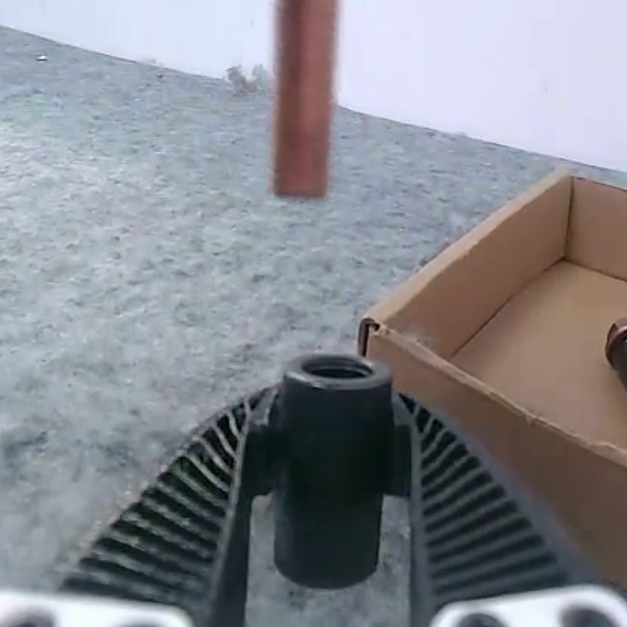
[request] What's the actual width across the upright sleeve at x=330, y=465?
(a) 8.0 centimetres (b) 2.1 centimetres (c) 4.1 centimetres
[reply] (b) 2.1 centimetres
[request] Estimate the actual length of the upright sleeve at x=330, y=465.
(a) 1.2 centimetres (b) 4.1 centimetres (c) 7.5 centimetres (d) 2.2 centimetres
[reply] (b) 4.1 centimetres
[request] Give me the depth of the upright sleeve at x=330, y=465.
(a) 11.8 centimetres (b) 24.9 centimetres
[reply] (a) 11.8 centimetres
